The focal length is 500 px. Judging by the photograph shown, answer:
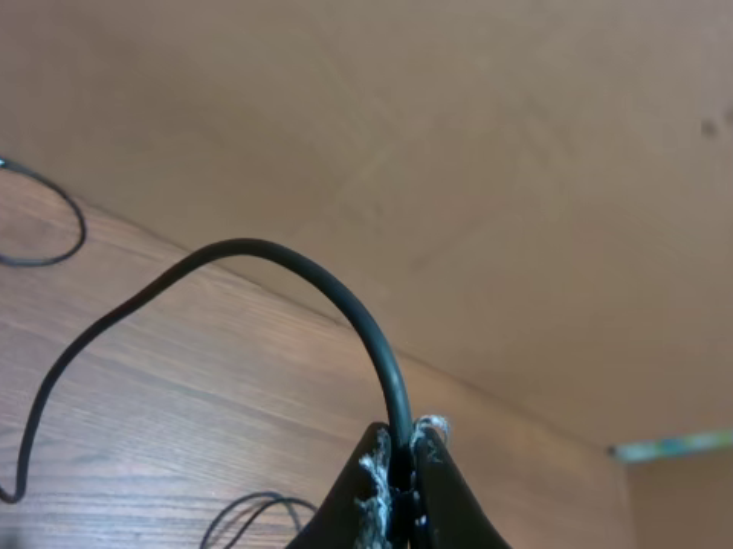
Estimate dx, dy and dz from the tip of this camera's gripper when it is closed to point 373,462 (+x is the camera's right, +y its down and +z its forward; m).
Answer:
(-0.006, -0.005, -0.019)

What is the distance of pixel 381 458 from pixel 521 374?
2.536ft

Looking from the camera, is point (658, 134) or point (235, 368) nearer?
point (658, 134)

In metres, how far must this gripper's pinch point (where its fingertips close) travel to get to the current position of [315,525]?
0.038

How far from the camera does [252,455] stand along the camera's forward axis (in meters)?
0.595

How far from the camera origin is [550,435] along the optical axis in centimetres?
92.2

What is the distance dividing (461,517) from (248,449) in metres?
0.582

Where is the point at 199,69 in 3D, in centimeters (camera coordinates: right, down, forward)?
(-14.6, -18.1, 45.0)

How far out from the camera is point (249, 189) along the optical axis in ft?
1.828

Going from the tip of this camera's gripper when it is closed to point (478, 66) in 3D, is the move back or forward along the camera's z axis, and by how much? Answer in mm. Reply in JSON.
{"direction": "forward", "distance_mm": 311}

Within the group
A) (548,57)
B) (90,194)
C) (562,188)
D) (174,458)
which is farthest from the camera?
(90,194)

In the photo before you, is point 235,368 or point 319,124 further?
point 235,368

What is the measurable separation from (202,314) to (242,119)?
26.1cm

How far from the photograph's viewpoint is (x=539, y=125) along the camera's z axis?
0.436 m

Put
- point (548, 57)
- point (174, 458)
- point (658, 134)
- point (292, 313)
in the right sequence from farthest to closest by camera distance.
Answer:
1. point (292, 313)
2. point (174, 458)
3. point (658, 134)
4. point (548, 57)

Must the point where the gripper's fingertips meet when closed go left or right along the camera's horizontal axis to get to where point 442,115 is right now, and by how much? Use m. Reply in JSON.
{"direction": "right", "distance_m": 0.062}

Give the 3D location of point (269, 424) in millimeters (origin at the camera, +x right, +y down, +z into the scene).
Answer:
(-118, 185, 621)

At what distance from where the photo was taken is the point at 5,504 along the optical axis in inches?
17.99

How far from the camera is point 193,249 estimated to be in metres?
0.654

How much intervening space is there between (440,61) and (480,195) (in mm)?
152

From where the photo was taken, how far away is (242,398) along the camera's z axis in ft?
2.023

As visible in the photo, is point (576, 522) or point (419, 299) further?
point (576, 522)

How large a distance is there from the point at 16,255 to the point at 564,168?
1.863 feet

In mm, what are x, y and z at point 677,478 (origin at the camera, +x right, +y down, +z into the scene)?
(613, 403, 921)

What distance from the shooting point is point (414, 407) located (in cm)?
76.2

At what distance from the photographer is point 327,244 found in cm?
61.0

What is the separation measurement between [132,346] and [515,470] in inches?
24.76
